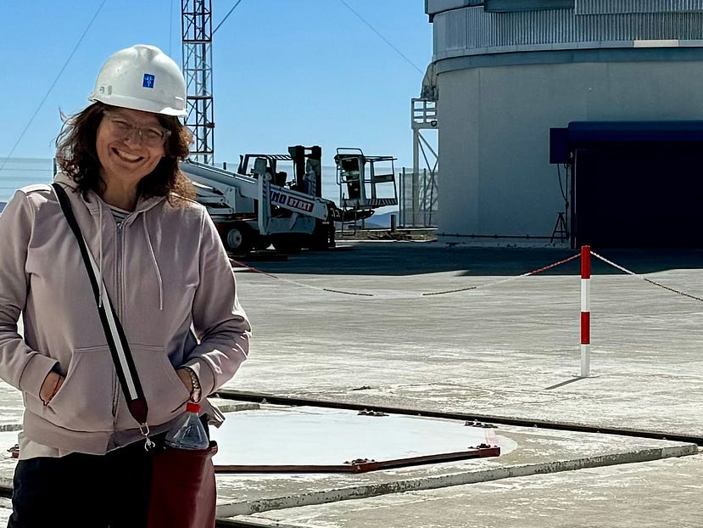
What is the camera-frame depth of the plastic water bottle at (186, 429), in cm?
452.7
